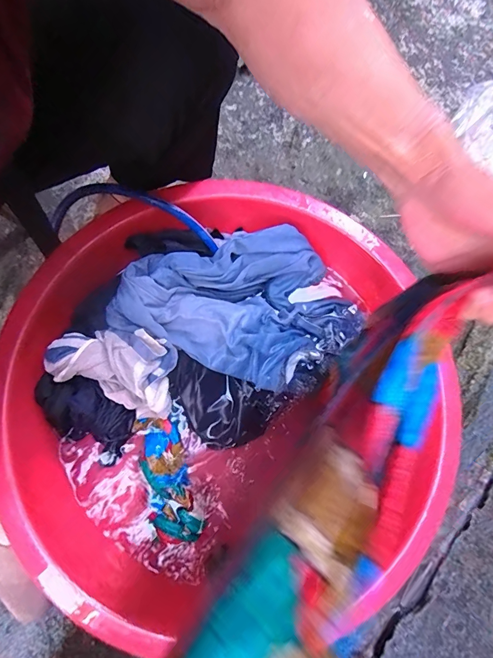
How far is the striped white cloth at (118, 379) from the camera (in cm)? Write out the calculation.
Edges: (46, 350), (172, 405)
True span ≈ 22.1 cm
Span in the image = √((172 - 46)² + (405 - 350)²) = 137 px
Focal length ≈ 370 px
Depth = focal length · true span / span in the image = 370 · 22.1 / 137 = 59.7 cm
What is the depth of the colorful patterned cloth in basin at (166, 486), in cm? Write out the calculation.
Edges: (150, 419), (182, 542)
True span ≈ 20.8 cm
Span in the image = √((182 - 150)² + (542 - 419)²) = 127 px
Depth = focal length · true span / span in the image = 370 · 20.8 / 127 = 60.6 cm
